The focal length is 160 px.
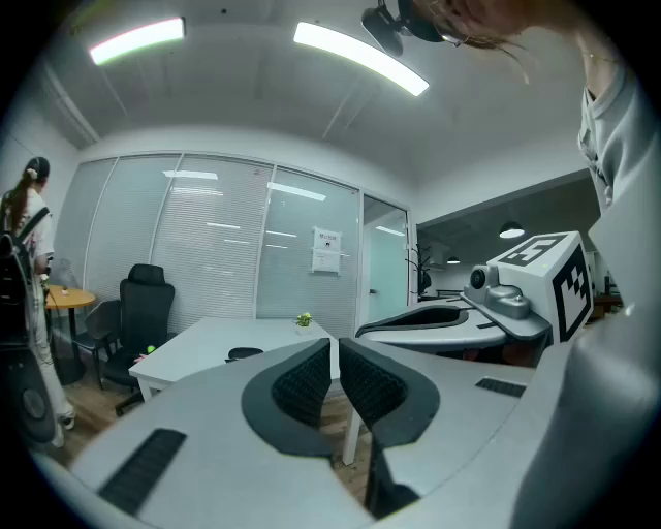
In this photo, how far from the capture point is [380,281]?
6.337 feet

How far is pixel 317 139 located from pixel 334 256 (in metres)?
1.559

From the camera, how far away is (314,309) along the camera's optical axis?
152.3cm

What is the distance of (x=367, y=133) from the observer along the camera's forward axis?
202.5 cm

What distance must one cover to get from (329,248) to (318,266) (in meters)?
0.228

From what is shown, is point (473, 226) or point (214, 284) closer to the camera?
point (214, 284)

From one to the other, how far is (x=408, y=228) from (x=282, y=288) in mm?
1952

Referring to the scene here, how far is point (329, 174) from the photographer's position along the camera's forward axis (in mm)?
1743

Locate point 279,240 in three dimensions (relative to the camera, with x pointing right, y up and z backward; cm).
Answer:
(-49.6, 22.3, -145.7)

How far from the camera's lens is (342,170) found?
1819mm

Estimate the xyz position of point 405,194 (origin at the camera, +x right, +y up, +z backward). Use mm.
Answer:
(1191, 1096, -2236)

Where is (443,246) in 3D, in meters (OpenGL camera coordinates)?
(2.122, 0.318, -2.554)

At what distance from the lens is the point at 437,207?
6.417 feet

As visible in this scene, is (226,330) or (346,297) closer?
(226,330)

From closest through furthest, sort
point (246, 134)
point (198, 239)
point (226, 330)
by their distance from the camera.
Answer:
1. point (226, 330)
2. point (198, 239)
3. point (246, 134)

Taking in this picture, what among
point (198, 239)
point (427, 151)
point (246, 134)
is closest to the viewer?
point (198, 239)

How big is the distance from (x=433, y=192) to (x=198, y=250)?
305.3 cm

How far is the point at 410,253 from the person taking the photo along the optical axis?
2136 millimetres

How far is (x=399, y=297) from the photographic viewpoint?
204.0 centimetres

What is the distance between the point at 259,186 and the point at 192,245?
0.863m

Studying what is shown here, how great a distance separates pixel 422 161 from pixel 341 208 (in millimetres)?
1885

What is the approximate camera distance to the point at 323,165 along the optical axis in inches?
67.82

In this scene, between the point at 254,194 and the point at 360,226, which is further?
the point at 360,226
